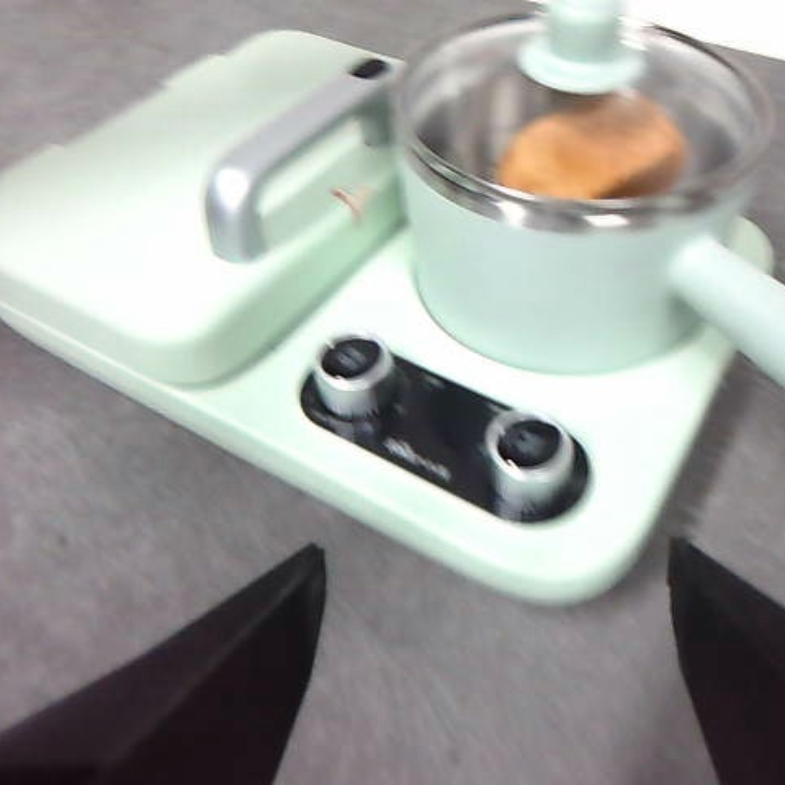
(1) In a 1x2 grid whose cells are indexed by decreasing x, which cell contains the chrome handle, column 0 or column 1?
Solution: column 1
(2) Is this statement false or true: the chrome handle is not to the left of the lid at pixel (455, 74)?
Solution: false
